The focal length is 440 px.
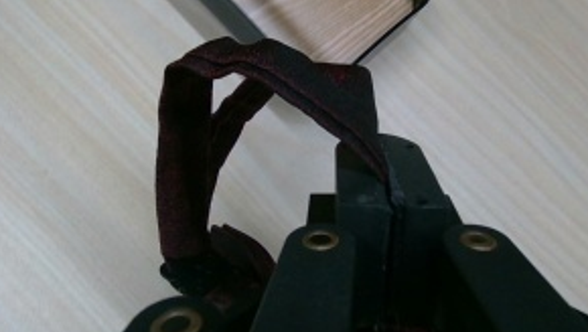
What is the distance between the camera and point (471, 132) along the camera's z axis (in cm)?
24.6

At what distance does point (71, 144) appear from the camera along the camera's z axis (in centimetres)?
21.4

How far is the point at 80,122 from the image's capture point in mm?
217

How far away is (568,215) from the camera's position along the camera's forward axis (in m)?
0.24

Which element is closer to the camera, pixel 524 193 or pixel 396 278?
pixel 396 278

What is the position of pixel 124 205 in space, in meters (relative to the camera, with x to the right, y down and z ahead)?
(-0.077, 0.018, 0.212)

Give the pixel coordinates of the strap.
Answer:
[213, 104]

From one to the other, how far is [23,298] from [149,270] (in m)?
0.05

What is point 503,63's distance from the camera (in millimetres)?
260

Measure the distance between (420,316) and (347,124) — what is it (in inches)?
1.59

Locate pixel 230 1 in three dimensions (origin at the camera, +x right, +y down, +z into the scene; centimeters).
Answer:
(-3.3, -8.6, 22.8)

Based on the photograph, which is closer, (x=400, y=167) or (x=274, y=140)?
(x=400, y=167)

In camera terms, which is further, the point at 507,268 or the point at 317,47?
the point at 317,47

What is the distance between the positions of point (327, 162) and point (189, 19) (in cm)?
10.6

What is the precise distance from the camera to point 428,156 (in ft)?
0.79

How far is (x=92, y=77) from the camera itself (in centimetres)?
22.2

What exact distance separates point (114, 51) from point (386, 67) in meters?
0.14

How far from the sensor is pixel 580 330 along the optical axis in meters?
0.05
